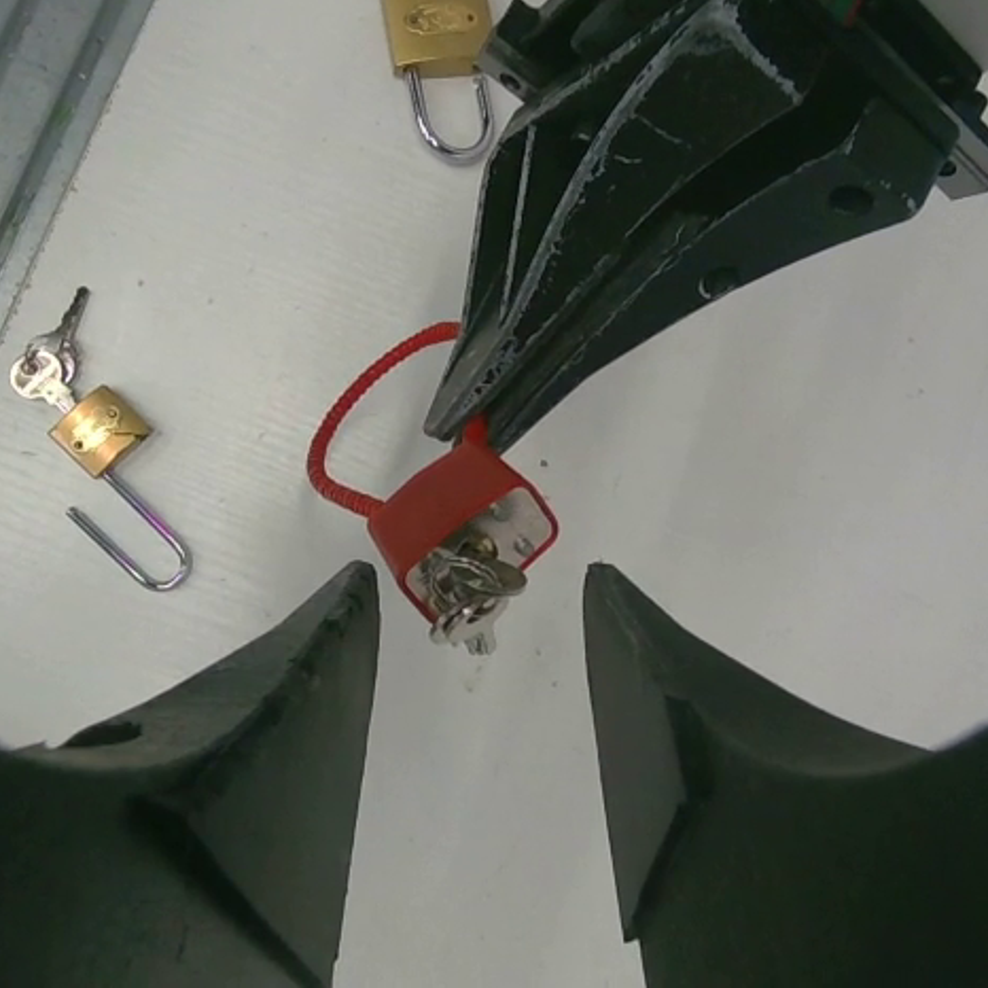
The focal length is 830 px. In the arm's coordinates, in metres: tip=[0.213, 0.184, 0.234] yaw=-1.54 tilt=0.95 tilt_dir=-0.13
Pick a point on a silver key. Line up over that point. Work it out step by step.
Silver key: pixel (37, 374)
Going straight down, the gripper lands at: (474, 580)
Error right in the image ≈ -0.140 m
Error up in the image ≈ 0.071 m
Image right, in the arm's axes = (cos(yaw), sin(yaw)) = (cos(-1.54), sin(-1.54)) = (0.031, -1.000)
Image up, in the arm's axes = (-sin(yaw), cos(yaw)) = (1.000, 0.031)
Move = error right × image right + error up × image up = -0.140 × (0.031, -1.000) + 0.071 × (1.000, 0.031) = (0.067, 0.142) m
Goal = tip + move = (0.213, 0.184) + (0.067, 0.142) = (0.280, 0.326) m
Distance to move = √(0.067² + 0.142²) = 0.157 m
Lined up before moving (within 0.02 m)? 0.157 ≥ 0.02, so no
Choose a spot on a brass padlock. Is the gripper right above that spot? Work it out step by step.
Brass padlock: pixel (102, 427)
Going straight down, the gripper lands at: (474, 580)
Error right in the image ≈ -0.113 m
Error up in the image ≈ 0.049 m
Image right, in the arm's axes = (cos(yaw), sin(yaw)) = (cos(-1.54), sin(-1.54)) = (0.031, -1.000)
Image up, in the arm's axes = (-sin(yaw), cos(yaw)) = (1.000, 0.031)
Move = error right × image right + error up × image up = -0.113 × (0.031, -1.000) + 0.049 × (1.000, 0.031) = (0.045, 0.115) m
Goal = tip + move = (0.213, 0.184) + (0.045, 0.115) = (0.258, 0.299) m
Distance to move = √(0.045² + 0.115²) = 0.123 m
Lined up (within 0.02 m)? 0.123 ≥ 0.02, so no
